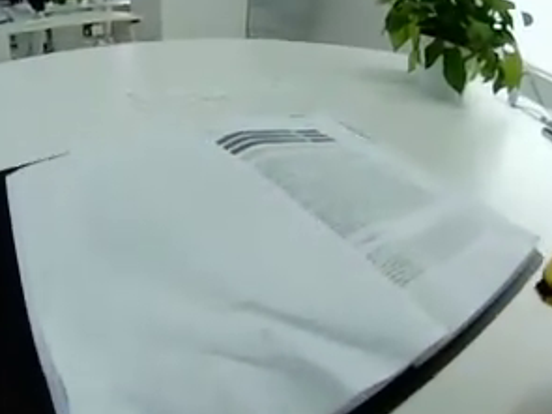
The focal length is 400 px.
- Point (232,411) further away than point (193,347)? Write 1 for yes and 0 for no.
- 0
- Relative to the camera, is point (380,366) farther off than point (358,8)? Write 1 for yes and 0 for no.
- 0
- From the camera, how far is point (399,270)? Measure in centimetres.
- About 23.3 cm from the camera.
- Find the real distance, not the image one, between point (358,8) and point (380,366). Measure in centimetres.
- I'd say 308.3 cm.
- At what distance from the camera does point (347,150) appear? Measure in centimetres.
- Its depth is about 39.0 cm.
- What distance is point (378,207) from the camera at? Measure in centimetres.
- The camera is 29.6 cm from point (378,207).
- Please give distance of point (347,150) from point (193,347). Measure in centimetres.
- Around 27.5 cm.
